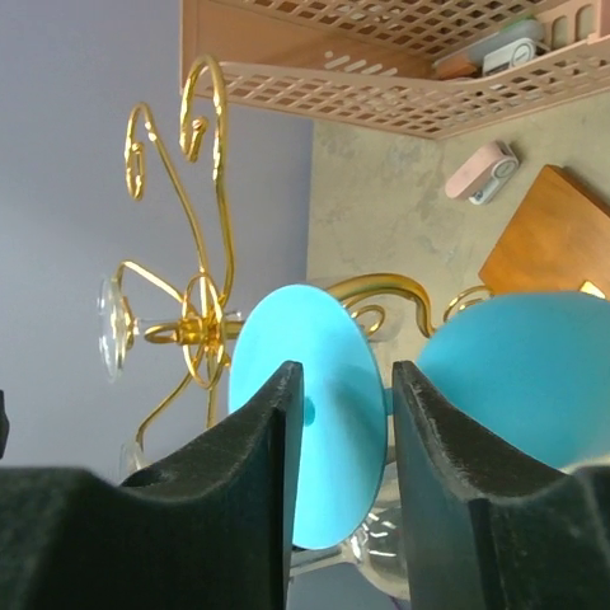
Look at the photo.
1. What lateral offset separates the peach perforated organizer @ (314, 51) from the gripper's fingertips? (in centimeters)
left by 3.4
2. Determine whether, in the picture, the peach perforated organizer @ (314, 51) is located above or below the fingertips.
above
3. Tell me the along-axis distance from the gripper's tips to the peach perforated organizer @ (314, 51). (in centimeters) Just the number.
42.6
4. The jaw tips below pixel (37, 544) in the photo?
no
